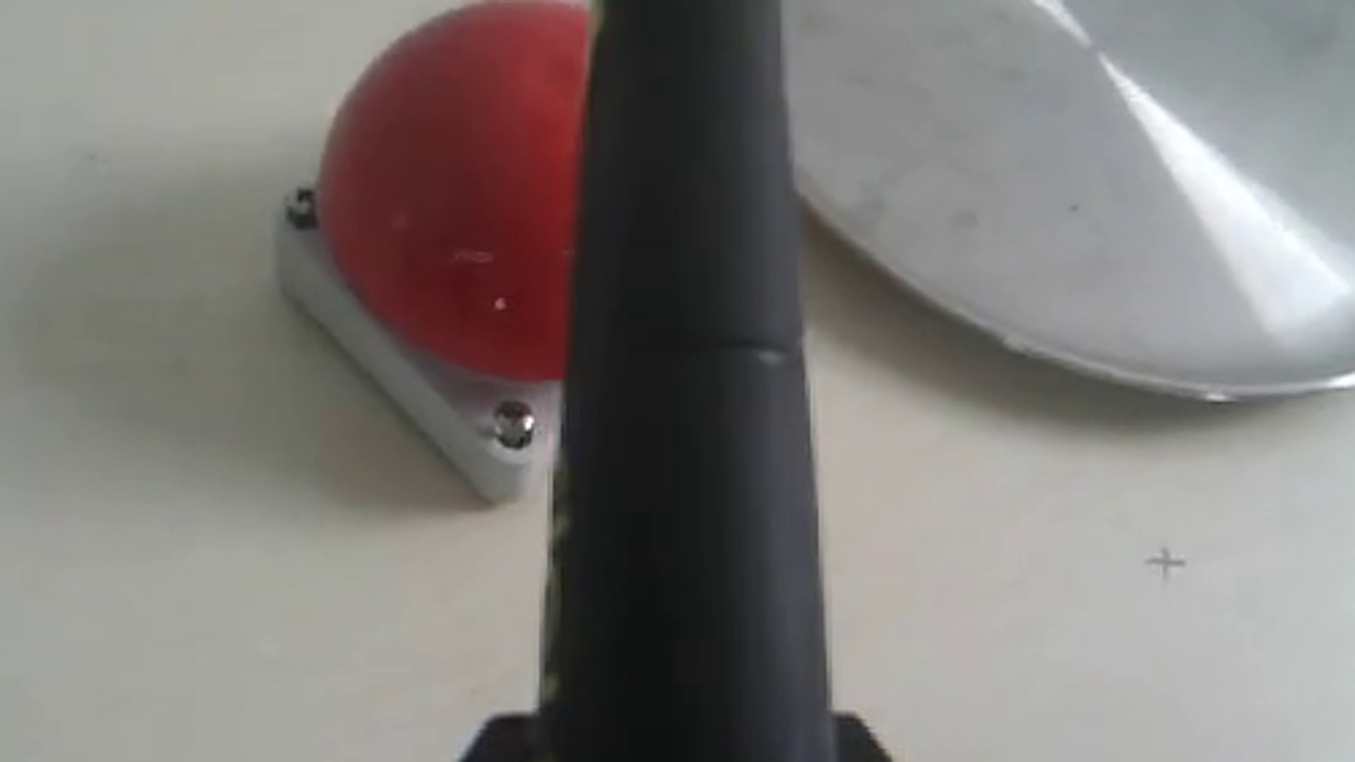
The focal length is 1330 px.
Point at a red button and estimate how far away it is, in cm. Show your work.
Position in the image: (445, 183)
Opposite edges: (436, 356), (459, 10)
Span in pixels = sqrt((459 - 436)**2 + (356 - 10)**2) = 347 px
True span ~ 7.2 cm
Depth = focal length * true span / span in pixels = 1330 * 7.2 / 347 = 27.6 cm
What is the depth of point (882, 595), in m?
0.314
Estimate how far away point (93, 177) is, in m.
0.327
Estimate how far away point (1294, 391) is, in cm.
34.7
